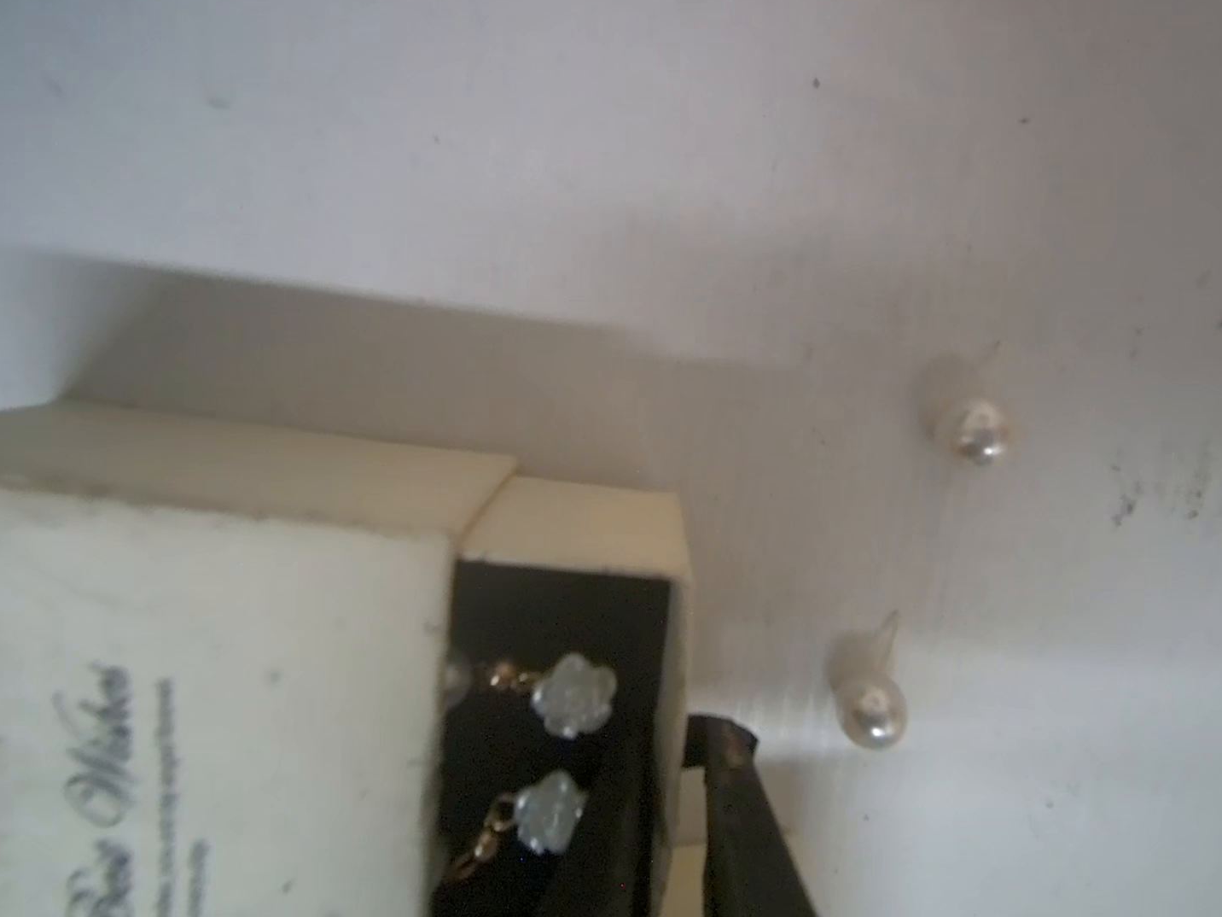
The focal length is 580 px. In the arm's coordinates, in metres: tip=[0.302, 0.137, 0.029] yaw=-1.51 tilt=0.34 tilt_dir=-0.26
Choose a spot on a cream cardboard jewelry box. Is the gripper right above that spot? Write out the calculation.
Cream cardboard jewelry box: at (143, 604)
Spot straight below the gripper: (658, 768)
Offset right in the image ≈ -0.061 m
Offset up in the image ≈ 0.037 m
Image right, in the arm's axes = (cos(yaw), sin(yaw)) = (cos(-1.51), sin(-1.51)) = (0.061, -0.998)
Image up, in the arm's axes = (-sin(yaw), cos(yaw)) = (0.998, 0.061)
Move = offset right × image right + offset up × image up = -0.061 × (0.061, -0.998) + 0.037 × (0.998, 0.061) = (0.033, 0.063) m
Goal = tip + move = (0.302, 0.137) + (0.033, 0.063) = (0.335, 0.200) m
Length of the move = √(0.033² + 0.063²) = 0.071 m
Lined up (within 0.02 m)? 0.071 ≥ 0.02, so no
